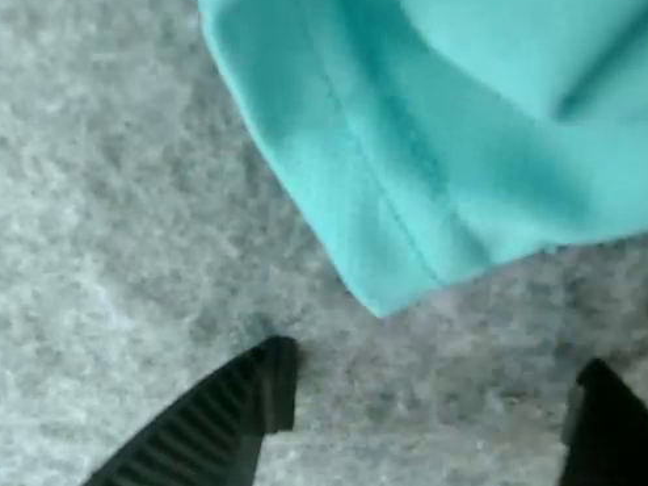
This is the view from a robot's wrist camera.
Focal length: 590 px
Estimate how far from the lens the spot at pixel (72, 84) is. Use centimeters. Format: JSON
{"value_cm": 8.1}

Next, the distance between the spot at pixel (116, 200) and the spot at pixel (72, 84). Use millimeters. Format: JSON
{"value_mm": 18}

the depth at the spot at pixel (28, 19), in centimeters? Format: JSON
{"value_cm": 7.6}

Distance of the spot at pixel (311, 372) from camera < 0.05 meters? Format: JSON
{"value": false}

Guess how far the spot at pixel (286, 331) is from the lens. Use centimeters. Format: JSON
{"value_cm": 10.8}

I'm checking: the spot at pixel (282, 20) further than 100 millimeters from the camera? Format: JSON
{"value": false}

